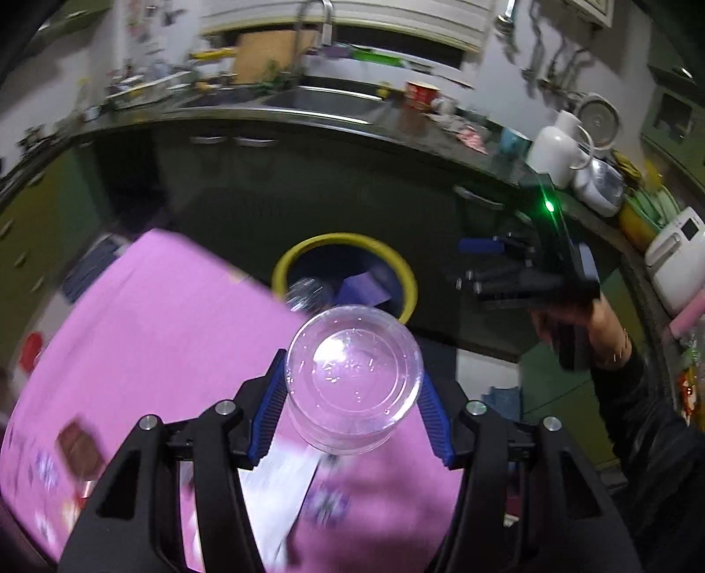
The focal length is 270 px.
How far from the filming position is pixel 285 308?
34.1 cm

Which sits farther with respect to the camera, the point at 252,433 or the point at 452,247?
the point at 452,247

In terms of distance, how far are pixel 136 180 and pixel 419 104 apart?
1231mm

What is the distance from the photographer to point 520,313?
2.881 feet

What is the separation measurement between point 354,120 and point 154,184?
0.875 metres

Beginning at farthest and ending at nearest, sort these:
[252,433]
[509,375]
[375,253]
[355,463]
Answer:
[509,375], [375,253], [355,463], [252,433]

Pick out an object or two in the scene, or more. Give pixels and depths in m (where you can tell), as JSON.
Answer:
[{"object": "yellow-rimmed bin", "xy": [410, 282], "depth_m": 0.462}, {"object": "clear plastic cup", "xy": [354, 383]}, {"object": "white kettle", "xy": [557, 147], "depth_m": 0.537}]

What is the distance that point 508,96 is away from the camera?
754 millimetres

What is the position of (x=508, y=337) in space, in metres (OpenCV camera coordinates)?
(0.681, 0.208, 1.014)

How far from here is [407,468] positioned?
0.237 meters

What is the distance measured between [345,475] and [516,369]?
1.233 metres

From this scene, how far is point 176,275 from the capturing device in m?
0.336

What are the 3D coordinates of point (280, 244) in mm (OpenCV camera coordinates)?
(-254, -162, 959)

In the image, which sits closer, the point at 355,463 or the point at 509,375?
the point at 355,463

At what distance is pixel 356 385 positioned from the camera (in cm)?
10.6

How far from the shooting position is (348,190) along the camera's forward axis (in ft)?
2.332

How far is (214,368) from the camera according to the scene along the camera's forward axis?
0.275m

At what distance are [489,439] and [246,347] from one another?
288mm
